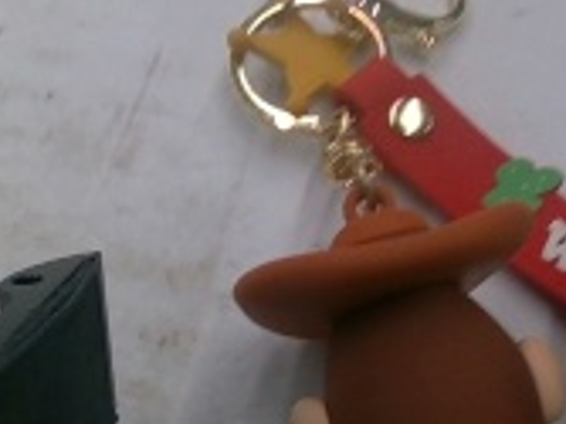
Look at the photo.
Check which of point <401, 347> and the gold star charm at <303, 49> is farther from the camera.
It's the gold star charm at <303, 49>.
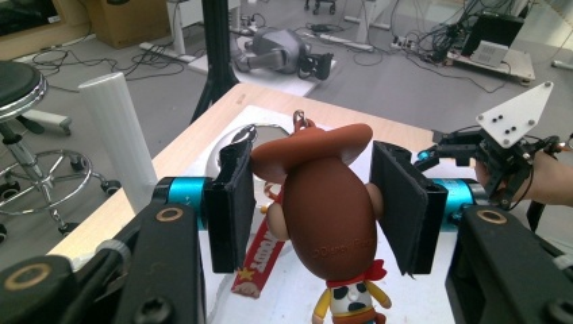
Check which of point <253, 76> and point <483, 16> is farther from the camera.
It's point <483, 16>.
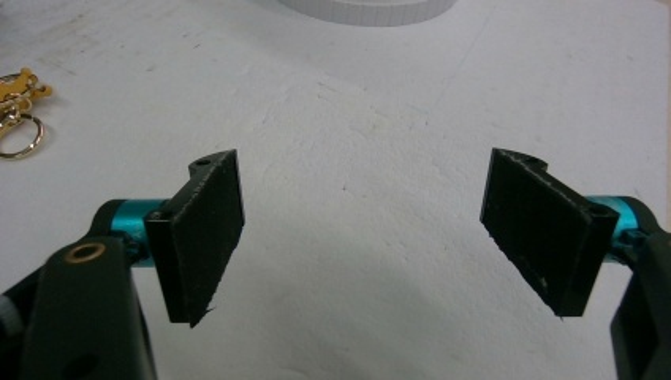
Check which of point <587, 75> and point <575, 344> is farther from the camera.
It's point <587, 75>.
